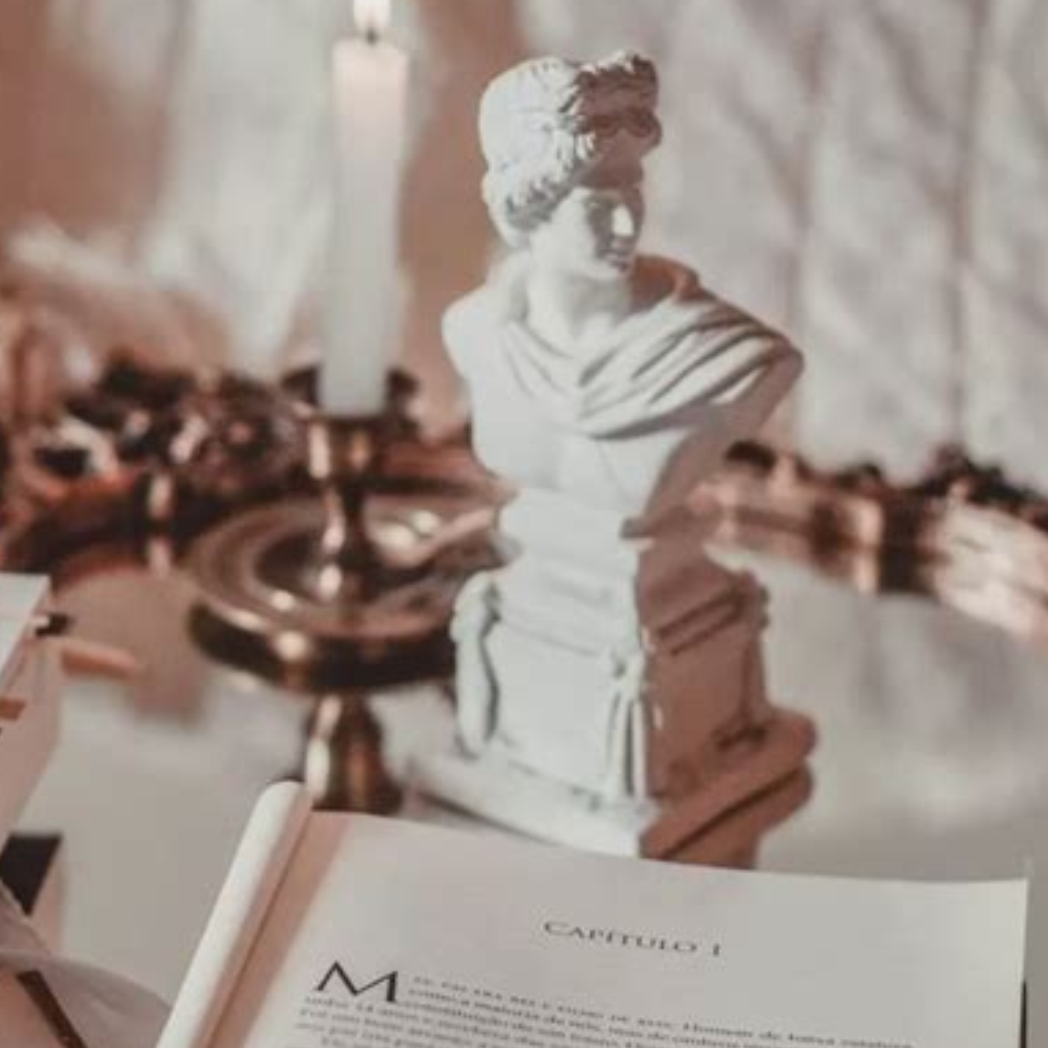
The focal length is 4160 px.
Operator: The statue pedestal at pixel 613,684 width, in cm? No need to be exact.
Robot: I'd put it at 8 centimetres.
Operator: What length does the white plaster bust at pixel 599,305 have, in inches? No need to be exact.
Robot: Roughly 4 inches.
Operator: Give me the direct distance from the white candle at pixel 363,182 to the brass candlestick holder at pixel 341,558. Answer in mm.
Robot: The distance is about 98 millimetres.
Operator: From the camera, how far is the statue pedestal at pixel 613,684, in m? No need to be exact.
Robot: I'd say 0.90 metres.
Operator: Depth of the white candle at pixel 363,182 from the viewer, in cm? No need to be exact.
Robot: Maybe 98 centimetres.
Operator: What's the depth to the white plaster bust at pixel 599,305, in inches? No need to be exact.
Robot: 35 inches or so.
